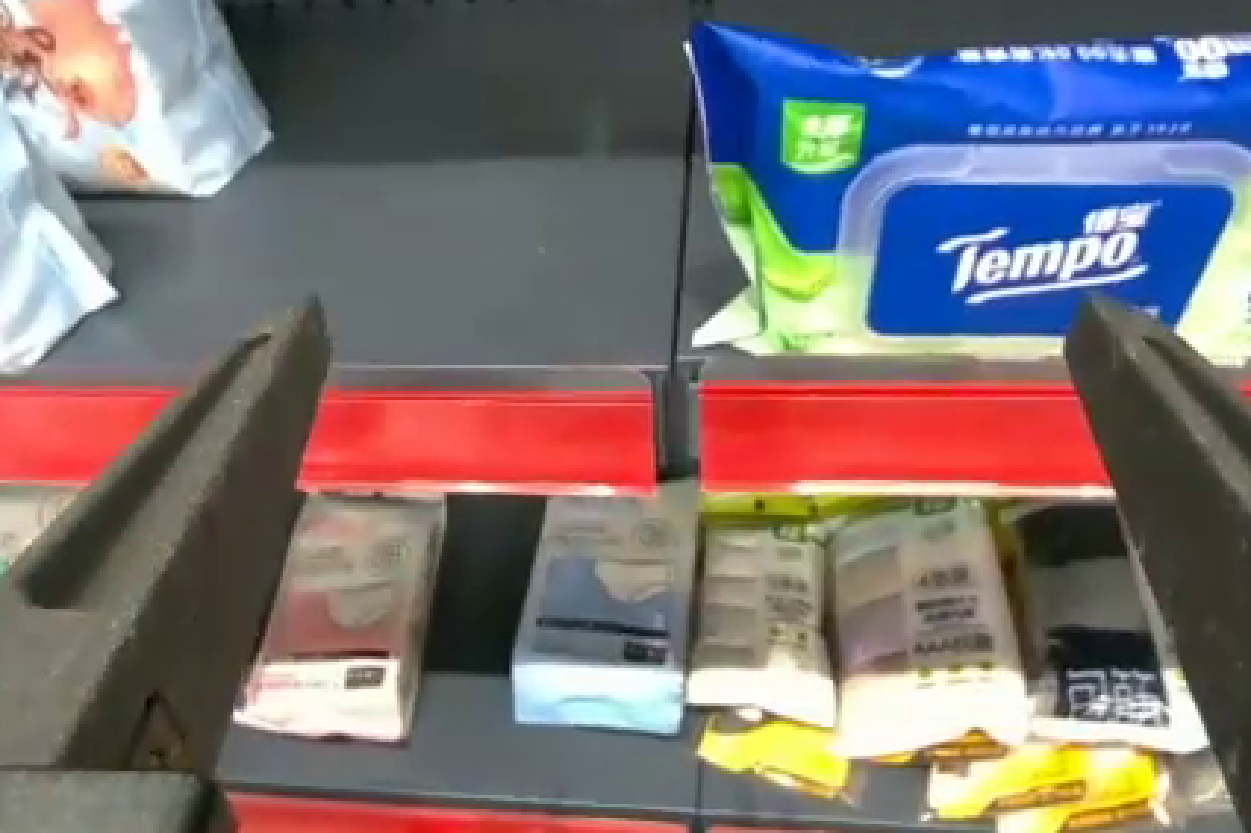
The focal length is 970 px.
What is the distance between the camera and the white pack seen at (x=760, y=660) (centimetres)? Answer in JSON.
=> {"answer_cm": 65.2}
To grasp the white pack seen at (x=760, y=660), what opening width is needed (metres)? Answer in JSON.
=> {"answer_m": 0.088}
